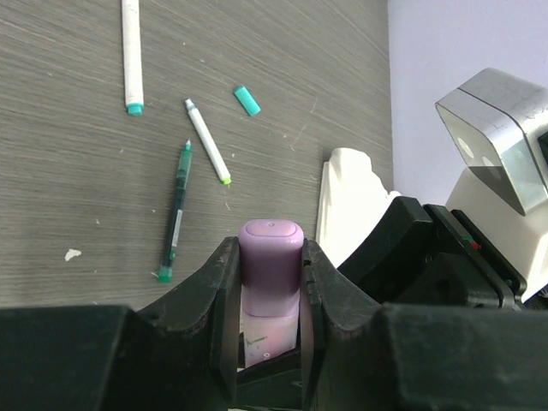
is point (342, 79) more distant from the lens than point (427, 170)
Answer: No.
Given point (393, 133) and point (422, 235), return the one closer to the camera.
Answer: Point (422, 235).
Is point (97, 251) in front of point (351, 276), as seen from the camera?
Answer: No.
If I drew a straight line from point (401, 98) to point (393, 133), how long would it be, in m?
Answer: 0.064 meters.
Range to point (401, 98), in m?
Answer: 0.685 meters.
